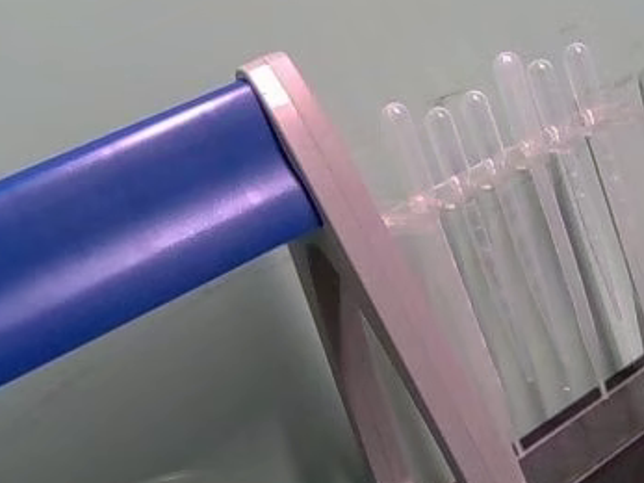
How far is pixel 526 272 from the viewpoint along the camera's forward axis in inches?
18.31

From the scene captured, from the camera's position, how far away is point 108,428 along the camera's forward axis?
39.5 cm

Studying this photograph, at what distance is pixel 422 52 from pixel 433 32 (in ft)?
0.045

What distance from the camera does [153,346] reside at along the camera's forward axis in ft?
1.290

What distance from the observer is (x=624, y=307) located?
49.7 centimetres

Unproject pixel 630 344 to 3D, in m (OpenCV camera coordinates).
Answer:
(0.216, 0.072, 0.505)

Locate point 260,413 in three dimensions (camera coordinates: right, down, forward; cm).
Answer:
(-3.6, 10.1, 42.6)

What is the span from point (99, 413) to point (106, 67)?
0.594 feet

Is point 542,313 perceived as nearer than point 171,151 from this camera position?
No

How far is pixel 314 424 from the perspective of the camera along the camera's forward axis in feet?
1.458

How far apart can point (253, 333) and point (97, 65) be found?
0.537 feet

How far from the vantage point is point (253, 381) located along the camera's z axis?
41.9 cm

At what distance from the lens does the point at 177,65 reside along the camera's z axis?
38.6cm

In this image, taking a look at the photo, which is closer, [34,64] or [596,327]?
[34,64]

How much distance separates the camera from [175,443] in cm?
41.2

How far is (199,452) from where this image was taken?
419 millimetres

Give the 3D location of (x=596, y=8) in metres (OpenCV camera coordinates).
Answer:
(0.181, -0.153, 0.480)

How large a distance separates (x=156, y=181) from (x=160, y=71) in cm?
11.8

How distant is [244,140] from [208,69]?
11.0cm
